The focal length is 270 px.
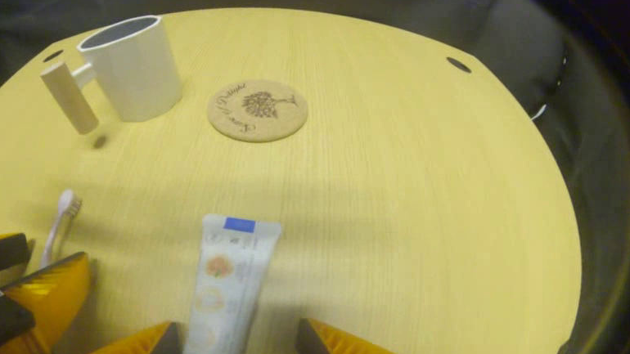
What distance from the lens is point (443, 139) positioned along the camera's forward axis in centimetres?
27.5

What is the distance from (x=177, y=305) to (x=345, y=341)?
0.104m

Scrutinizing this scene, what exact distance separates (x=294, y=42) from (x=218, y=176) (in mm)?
287

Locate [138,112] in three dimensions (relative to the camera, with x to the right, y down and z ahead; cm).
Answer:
(-15.4, -7.8, 20.7)

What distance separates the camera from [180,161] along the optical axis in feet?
0.644

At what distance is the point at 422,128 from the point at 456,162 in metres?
0.052

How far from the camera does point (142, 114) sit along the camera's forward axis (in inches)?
8.32

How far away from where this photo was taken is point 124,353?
0.229 feet

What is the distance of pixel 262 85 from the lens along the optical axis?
27.3cm

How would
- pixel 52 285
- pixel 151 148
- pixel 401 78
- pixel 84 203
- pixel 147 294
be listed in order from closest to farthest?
pixel 52 285 → pixel 147 294 → pixel 84 203 → pixel 151 148 → pixel 401 78

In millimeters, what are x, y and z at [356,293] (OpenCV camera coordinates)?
(31, 82, 161)

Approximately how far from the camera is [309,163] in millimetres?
216

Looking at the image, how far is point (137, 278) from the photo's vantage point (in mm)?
134

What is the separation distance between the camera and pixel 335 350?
10.1 cm

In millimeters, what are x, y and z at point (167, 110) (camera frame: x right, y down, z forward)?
(-135, -80, 229)

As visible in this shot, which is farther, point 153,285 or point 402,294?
point 402,294

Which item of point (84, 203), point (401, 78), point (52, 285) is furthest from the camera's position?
point (401, 78)

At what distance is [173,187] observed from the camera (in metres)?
0.180

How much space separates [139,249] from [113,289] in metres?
0.038

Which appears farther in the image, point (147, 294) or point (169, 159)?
point (169, 159)

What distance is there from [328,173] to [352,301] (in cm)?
10.8

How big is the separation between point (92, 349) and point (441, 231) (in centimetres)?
28.0

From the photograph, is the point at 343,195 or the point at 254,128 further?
the point at 254,128
